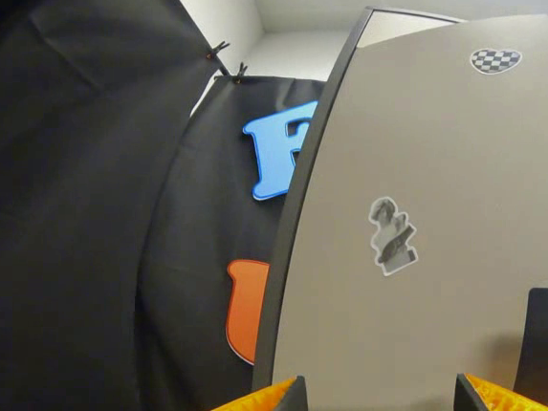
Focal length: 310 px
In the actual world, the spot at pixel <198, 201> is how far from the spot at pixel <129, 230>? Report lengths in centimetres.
25.9 centimetres

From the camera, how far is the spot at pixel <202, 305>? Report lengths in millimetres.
848 millimetres

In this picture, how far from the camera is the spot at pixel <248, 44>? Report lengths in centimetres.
201.1 centimetres

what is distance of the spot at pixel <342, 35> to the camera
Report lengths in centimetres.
192.0 centimetres

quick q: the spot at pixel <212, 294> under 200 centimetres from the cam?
yes

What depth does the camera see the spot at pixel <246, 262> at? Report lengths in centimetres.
91.6 centimetres

